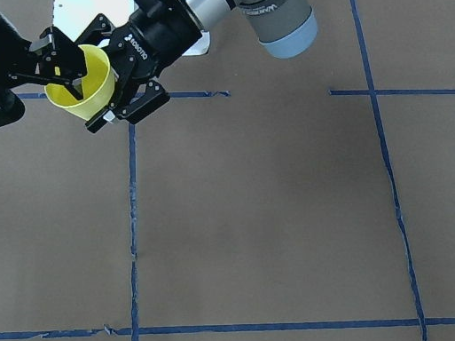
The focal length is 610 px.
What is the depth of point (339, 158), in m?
0.97
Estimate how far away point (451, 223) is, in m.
0.92
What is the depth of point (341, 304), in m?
0.86
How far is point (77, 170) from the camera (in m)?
0.93
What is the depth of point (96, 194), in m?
0.92
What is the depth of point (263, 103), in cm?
100.7
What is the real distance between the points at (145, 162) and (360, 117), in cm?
36.3
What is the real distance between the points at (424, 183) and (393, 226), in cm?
10.0
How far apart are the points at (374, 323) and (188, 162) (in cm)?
36.7
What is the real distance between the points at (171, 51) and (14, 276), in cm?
37.3
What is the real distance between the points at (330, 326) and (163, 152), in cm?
36.5
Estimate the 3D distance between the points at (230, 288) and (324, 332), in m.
0.14
